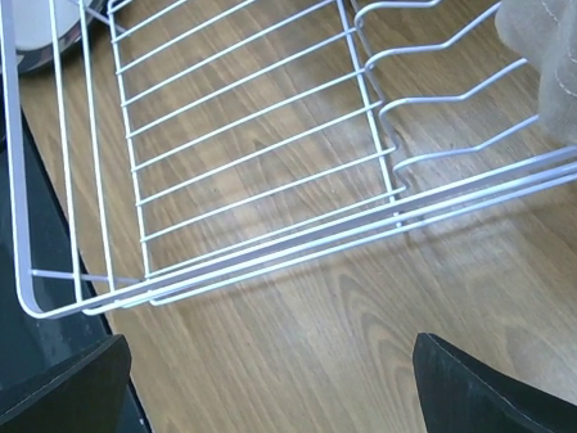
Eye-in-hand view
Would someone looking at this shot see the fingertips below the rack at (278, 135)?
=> yes
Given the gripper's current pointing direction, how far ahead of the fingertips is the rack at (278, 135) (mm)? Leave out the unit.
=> 241
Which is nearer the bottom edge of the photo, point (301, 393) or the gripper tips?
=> point (301, 393)
